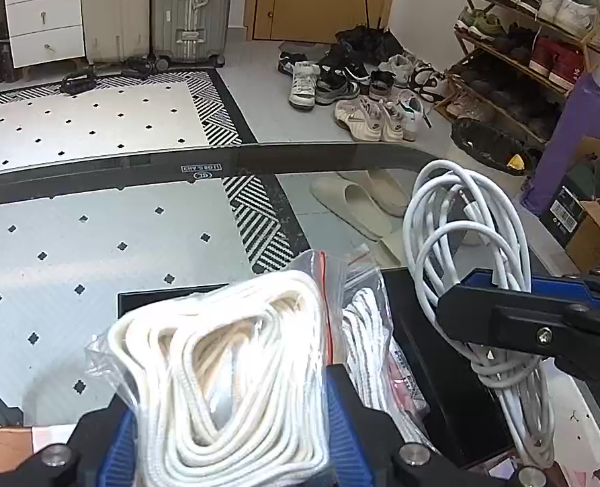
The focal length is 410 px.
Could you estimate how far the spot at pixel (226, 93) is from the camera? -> 1.58 m
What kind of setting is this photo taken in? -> Inside a home, near an entryway
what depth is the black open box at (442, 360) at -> 0.22 m
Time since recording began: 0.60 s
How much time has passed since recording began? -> 0.60 s have passed since recording began.
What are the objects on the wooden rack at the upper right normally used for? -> Wearing on the feet
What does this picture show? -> Robot grippers hold a bagged white cord and a coiled white cable over a glass table, with footwear and a suitcase on the tiled floor beyond.
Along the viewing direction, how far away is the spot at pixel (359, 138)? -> 1.41 m
